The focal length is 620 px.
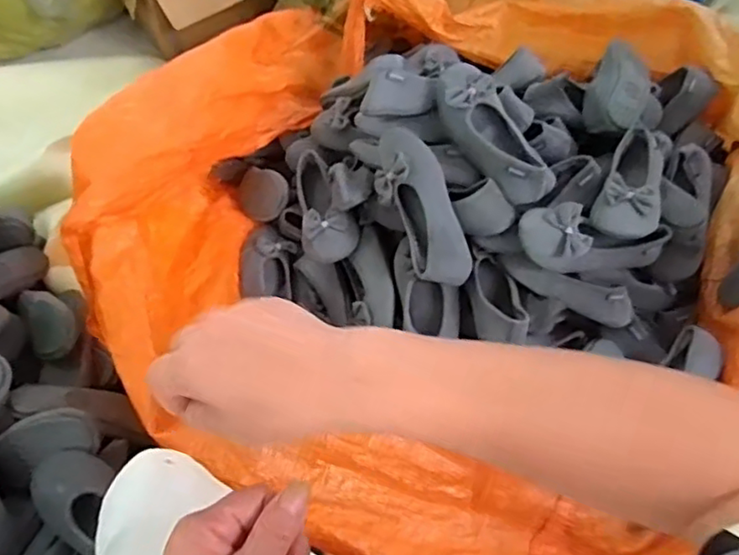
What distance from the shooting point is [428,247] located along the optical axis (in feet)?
2.961

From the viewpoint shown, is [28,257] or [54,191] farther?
[54,191]

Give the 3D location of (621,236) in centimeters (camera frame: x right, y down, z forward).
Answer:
(36.7, -6.0, 89.7)

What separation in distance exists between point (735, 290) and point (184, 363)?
3.090ft

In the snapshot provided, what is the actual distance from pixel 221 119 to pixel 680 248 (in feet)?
2.586

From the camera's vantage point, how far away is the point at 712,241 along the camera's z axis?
1020 mm

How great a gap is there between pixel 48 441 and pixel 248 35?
0.879 metres

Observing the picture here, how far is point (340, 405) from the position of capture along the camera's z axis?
0.296 m

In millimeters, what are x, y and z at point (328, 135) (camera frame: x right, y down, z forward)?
(-73, -255, 1125)

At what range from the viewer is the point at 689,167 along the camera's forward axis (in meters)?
1.047

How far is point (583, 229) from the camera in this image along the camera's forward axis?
90.7cm

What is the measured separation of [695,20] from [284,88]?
784 mm

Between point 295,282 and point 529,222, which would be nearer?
point 529,222

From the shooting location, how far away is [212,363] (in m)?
0.322

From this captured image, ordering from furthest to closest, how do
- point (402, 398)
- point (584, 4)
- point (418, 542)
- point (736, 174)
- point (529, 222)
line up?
point (584, 4), point (736, 174), point (529, 222), point (418, 542), point (402, 398)

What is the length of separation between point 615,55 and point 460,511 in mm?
815

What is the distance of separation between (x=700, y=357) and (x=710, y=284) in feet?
0.538

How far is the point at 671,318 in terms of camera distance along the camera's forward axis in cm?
106.0

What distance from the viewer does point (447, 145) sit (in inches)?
38.59

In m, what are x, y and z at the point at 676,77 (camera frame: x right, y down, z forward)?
(0.576, -0.374, 1.156)

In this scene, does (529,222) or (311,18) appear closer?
(529,222)

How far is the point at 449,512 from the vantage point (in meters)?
0.829

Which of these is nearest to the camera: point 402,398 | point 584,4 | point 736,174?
point 402,398
